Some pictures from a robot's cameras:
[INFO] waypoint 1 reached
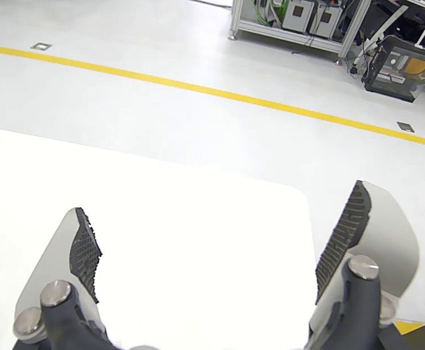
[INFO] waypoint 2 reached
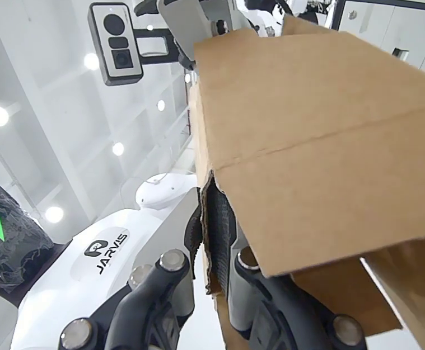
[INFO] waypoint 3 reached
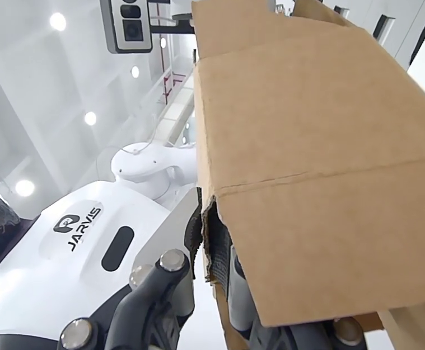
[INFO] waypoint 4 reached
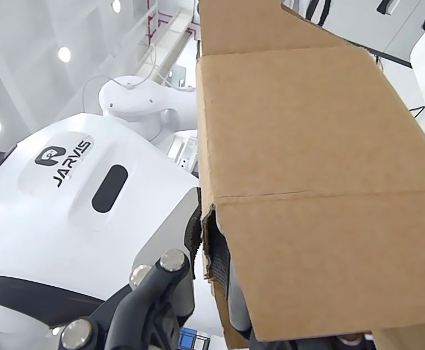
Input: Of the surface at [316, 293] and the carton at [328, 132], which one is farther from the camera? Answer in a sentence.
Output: Looking at the carton at [328, 132] and the surface at [316, 293], the one further back is the carton at [328, 132].
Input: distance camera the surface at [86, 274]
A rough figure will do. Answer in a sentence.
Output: The distance between the lens and the surface at [86, 274] is 1 foot.
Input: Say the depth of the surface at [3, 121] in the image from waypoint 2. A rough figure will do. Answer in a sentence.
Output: The distance from the camera to the surface at [3, 121] in the image from waypoint 2 is 13 feet.
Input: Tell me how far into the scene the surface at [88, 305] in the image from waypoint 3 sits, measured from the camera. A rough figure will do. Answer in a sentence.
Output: Seen from the camera, the surface at [88, 305] in the image from waypoint 3 lies at a depth of 1 foot.
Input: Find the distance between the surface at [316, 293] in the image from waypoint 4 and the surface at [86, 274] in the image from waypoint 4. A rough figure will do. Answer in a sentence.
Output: As the crow flies, the surface at [316, 293] in the image from waypoint 4 to the surface at [86, 274] in the image from waypoint 4 is 1 foot.
